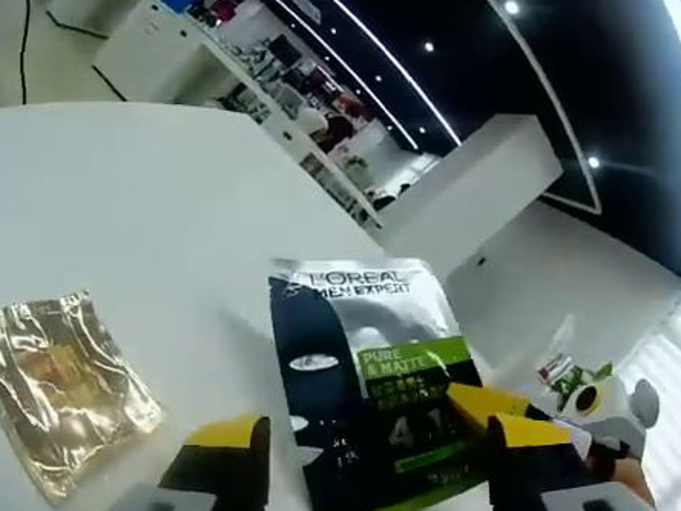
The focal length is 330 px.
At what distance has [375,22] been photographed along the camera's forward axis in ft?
12.380

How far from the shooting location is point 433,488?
128 mm

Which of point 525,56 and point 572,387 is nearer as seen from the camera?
point 572,387

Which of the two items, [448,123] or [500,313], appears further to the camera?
[448,123]

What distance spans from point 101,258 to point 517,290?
350.2cm

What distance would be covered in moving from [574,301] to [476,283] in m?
1.249

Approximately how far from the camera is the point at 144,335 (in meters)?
0.114

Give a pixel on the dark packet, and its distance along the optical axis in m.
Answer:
(373, 387), 0.157 m

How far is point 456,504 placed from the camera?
7.44 inches

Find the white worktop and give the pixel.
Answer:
(54,203)

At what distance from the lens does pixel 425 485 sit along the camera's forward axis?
12.9 centimetres

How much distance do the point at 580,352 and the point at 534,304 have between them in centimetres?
75.5

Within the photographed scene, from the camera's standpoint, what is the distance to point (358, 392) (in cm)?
15.4

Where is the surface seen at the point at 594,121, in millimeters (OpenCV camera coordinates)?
(2090, -1174, 1945)

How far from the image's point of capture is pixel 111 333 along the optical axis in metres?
0.099

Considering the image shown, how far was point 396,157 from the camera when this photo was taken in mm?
5322

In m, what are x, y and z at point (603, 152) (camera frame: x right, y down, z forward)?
(2.294, -0.962, 2.078)

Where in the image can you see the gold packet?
[63, 387]

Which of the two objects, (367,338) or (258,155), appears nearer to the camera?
(367,338)

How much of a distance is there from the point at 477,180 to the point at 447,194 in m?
0.327
